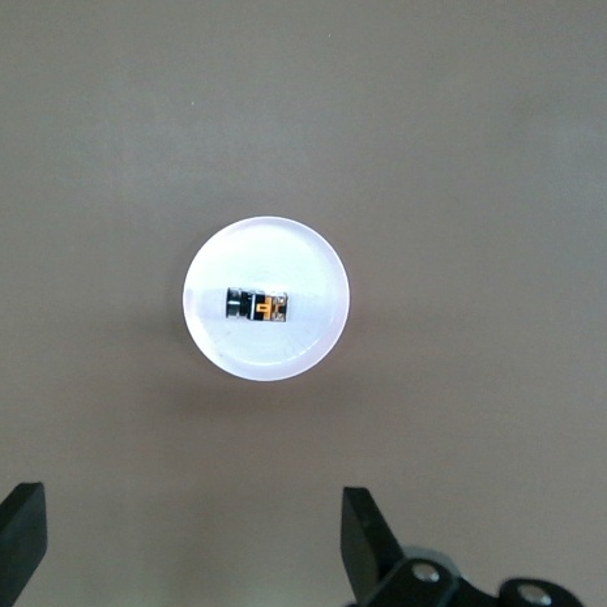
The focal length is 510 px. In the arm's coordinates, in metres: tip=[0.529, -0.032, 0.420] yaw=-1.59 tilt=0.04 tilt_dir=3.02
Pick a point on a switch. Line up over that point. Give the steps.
Switch: pixel (257, 306)
Spot straight below the gripper: (220, 309)
Gap right in the picture ~ 0.043 m
Gap up in the picture ~ 0.005 m
Picture right, in the arm's axes = (cos(yaw), sin(yaw)) = (cos(-1.59), sin(-1.59)) = (-0.019, -1.000)
Picture up, in the arm's axes = (-sin(yaw), cos(yaw)) = (1.000, -0.019)
Move = gap right * picture right + gap up * picture up = 0.043 * (-0.019, -1.000) + 0.005 * (1.000, -0.019) = (0.004, -0.043) m
New position = tip + move = (0.529, -0.032) + (0.004, -0.043) = (0.533, -0.075) m
Length of the move = sqrt(0.004**2 + (-0.043)**2) = 0.043 m
Lined up before moving (within 0.02 m)? 0.043 >= 0.02, so no
